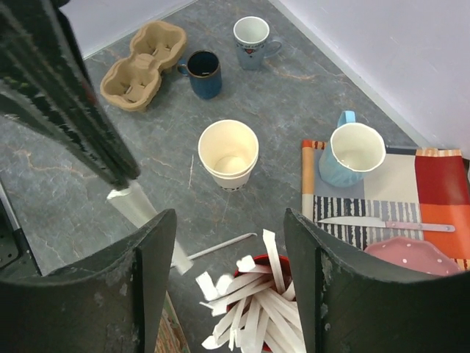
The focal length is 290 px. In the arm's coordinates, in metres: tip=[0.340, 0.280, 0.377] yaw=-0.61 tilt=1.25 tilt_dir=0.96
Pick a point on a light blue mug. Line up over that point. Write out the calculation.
Light blue mug: pixel (355, 151)
Going straight down, the gripper lands at: (234, 270)
Offset right in the image ≈ 0.209 m
Offset up in the image ≈ 0.188 m
Image right, in the arm's axes = (cos(yaw), sin(yaw)) = (cos(-0.61), sin(-0.61)) = (0.820, -0.573)
Image up, in the arm's axes = (-sin(yaw), cos(yaw)) = (0.573, 0.820)
Move = offset right · image right + offset up · image up = 0.209 · (0.820, -0.573) + 0.188 · (0.573, 0.820) = (0.279, 0.034) m
Target = tip + move = (0.340, 0.280) + (0.279, 0.034) = (0.619, 0.314) m
Distance to move = √(0.279² + 0.034²) = 0.281 m
Lined up before the move (within 0.02 m)? 0.281 ≥ 0.02, so no
